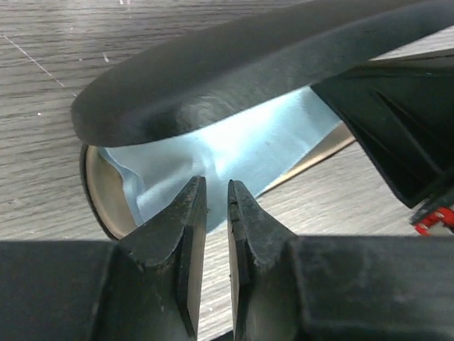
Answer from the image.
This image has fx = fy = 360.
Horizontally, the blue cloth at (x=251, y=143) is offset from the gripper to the right.
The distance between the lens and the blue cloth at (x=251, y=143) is 18 centimeters.
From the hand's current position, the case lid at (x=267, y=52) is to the right.
